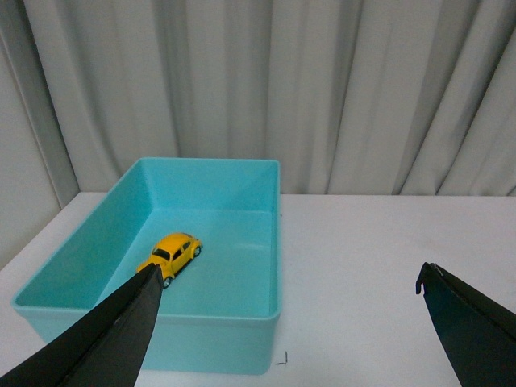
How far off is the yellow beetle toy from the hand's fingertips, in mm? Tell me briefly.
Approximately 338 millimeters.

